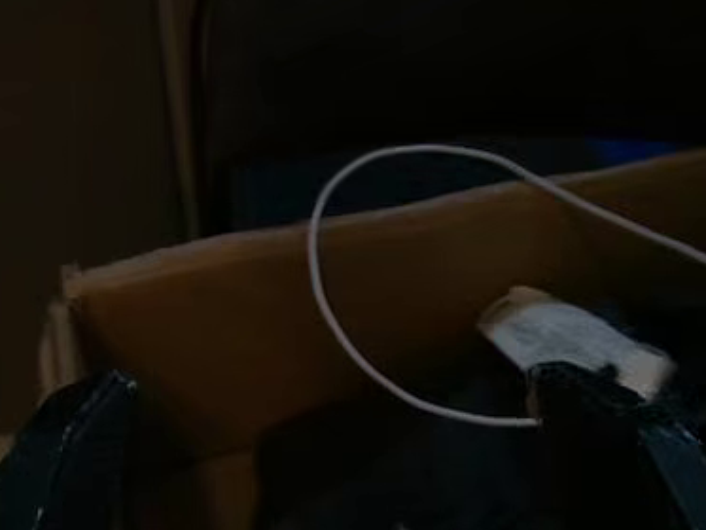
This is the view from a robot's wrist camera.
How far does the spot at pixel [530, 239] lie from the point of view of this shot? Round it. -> 41 cm.
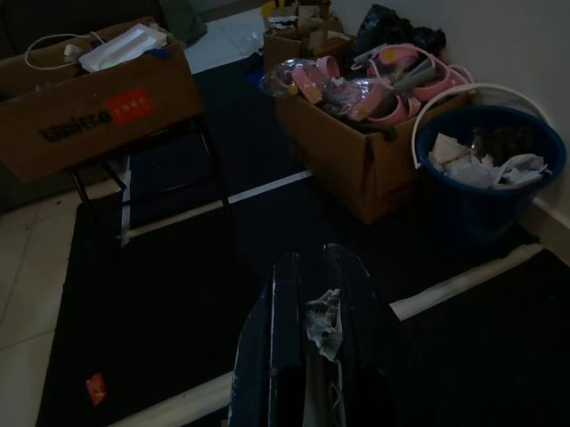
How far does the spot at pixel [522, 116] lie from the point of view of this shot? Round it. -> 80 cm.
